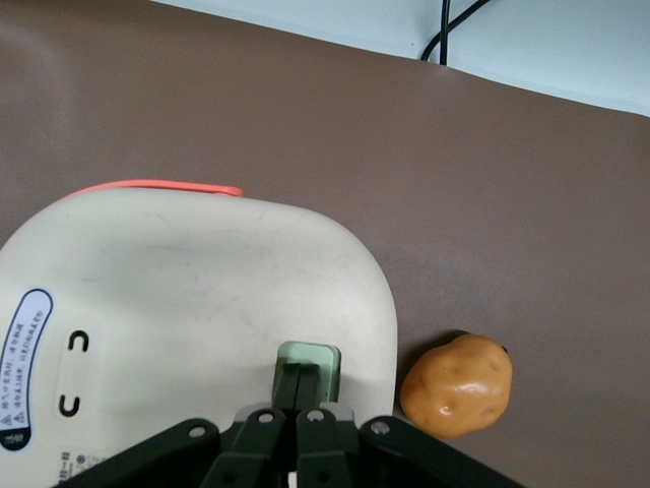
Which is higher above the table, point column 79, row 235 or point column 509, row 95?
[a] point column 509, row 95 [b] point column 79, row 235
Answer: [b] point column 79, row 235
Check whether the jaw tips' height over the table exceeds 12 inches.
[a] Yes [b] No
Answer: [b] No
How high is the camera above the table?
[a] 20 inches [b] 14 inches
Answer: [b] 14 inches
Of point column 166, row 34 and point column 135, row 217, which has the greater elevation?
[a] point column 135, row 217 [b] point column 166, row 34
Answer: [a] point column 135, row 217
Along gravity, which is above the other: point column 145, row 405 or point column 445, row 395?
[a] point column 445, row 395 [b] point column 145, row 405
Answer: [b] point column 145, row 405
